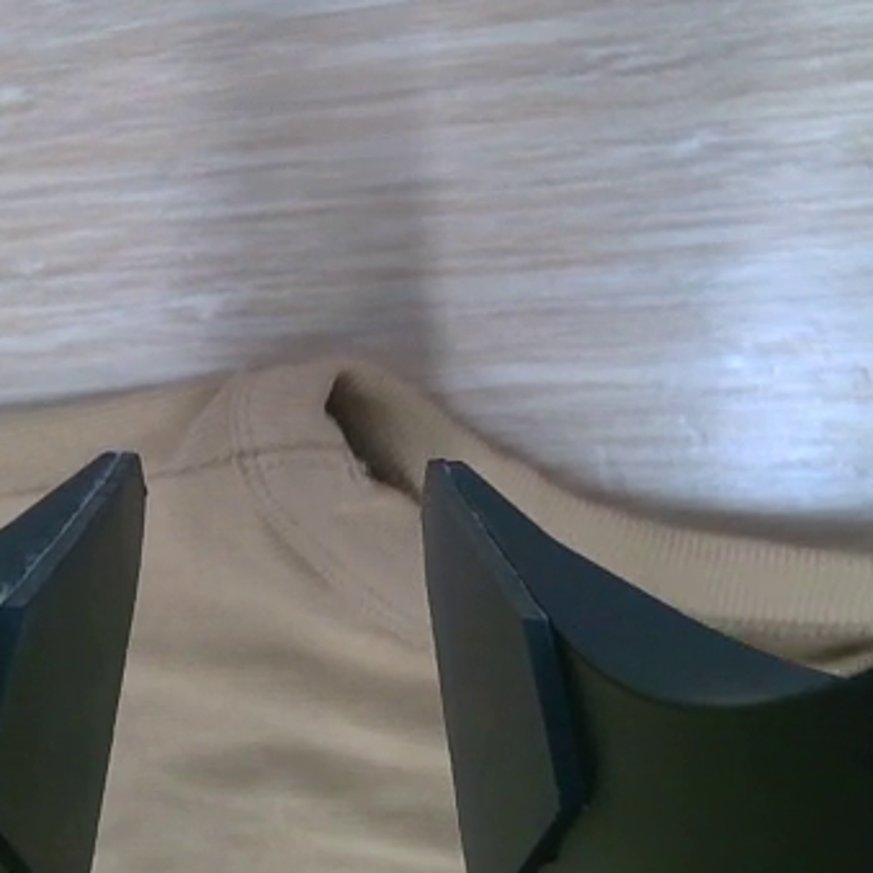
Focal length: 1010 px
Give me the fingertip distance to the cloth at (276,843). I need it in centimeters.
11.9

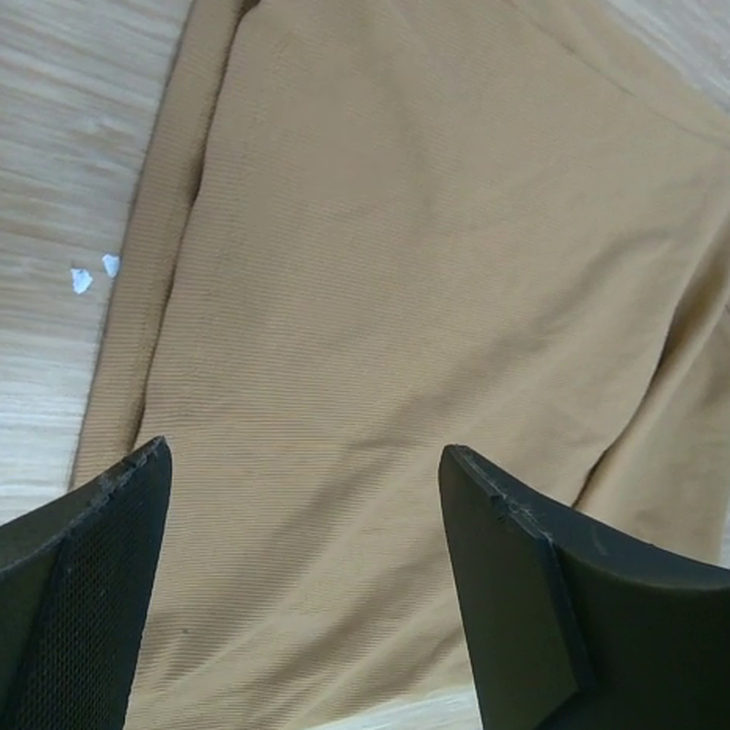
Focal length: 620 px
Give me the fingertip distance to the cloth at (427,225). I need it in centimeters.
13.3

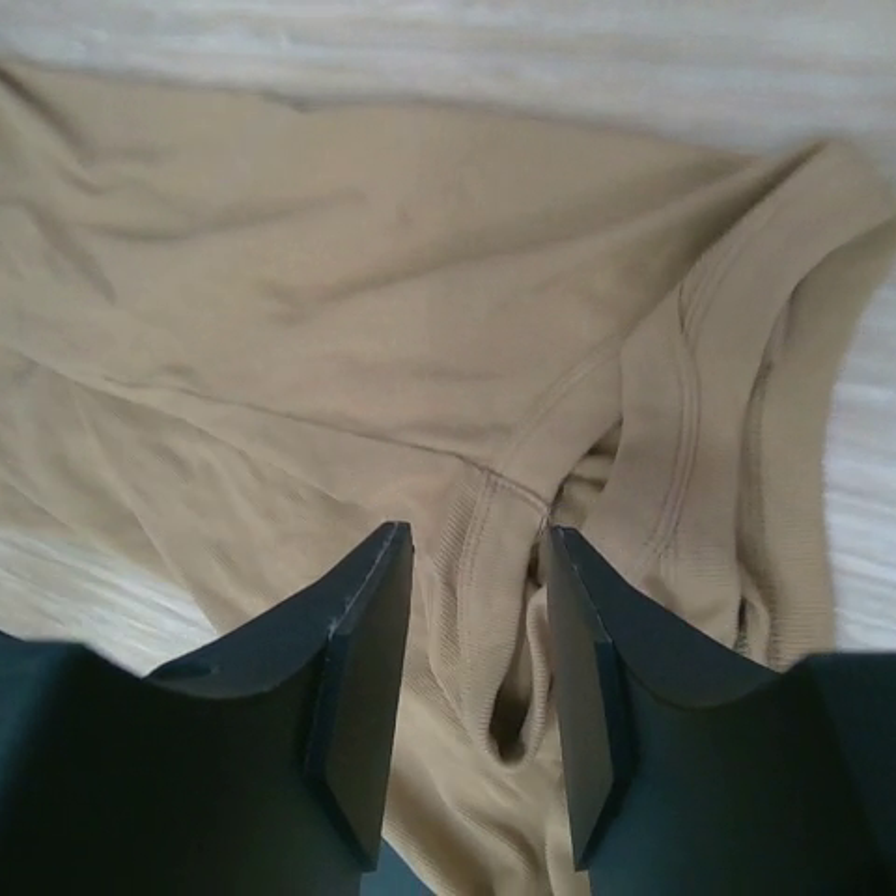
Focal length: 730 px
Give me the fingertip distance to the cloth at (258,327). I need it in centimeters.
18.4

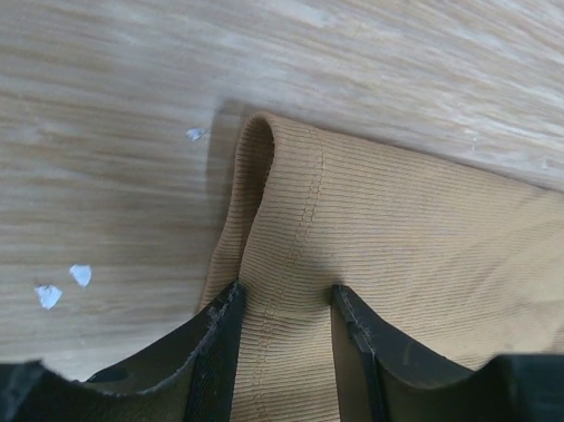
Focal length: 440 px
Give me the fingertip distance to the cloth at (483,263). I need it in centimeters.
11.0

